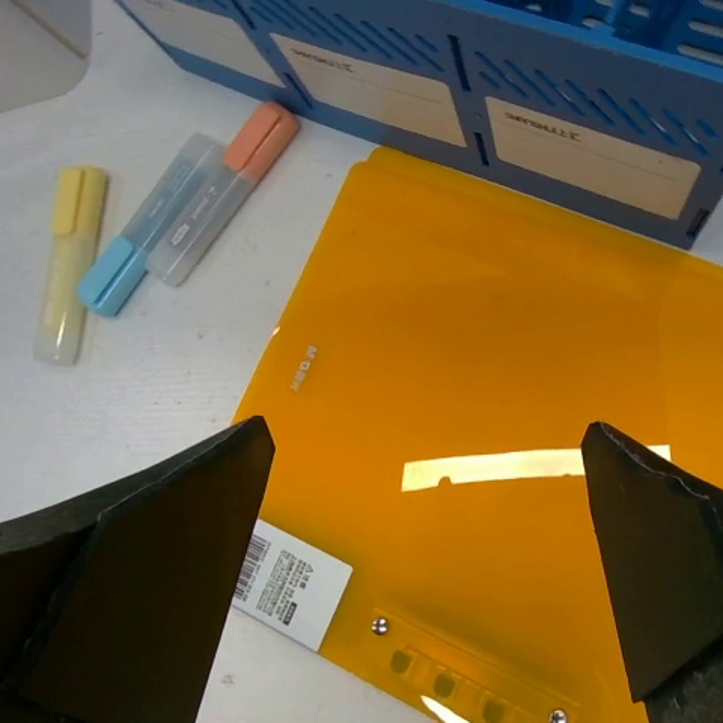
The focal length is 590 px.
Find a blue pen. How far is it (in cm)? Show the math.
Position in the image: (113, 277)
Endpoints: (90, 308), (215, 141)
Apparent size = sqrt((215 - 90)^2 + (308 - 141)^2) = 209 px
Physical size: about 11.7 cm
Distance = focal length * physical size / apparent size = 590 * 11.7 / 209 = 33.0 cm
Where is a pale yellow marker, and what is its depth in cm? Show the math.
Position in the image: (80, 195)
Endpoints: (53, 363), (85, 167)
Apparent size = sqrt((85 - 53)^2 + (363 - 167)^2) = 199 px
Physical size: about 11.6 cm
Distance = focal length * physical size / apparent size = 590 * 11.6 / 199 = 34.4 cm
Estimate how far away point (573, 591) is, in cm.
26.5
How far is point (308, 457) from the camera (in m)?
0.30
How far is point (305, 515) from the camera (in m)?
0.29
